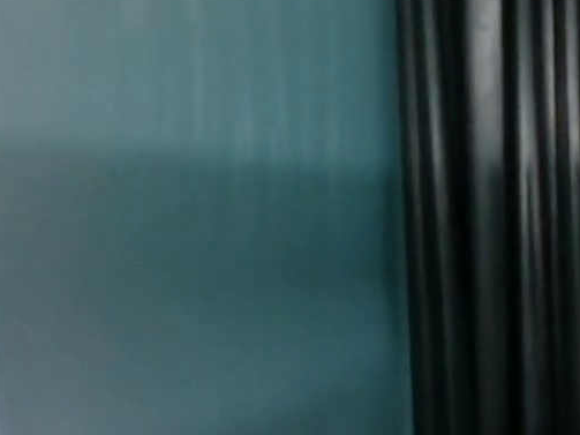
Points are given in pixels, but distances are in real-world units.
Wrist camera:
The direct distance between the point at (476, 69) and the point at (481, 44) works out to 0.004m.
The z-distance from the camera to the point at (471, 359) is 0.163m.
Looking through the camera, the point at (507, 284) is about 0.159m away.
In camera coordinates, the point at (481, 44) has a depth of 0.160m.
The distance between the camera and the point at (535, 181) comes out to 0.156m.
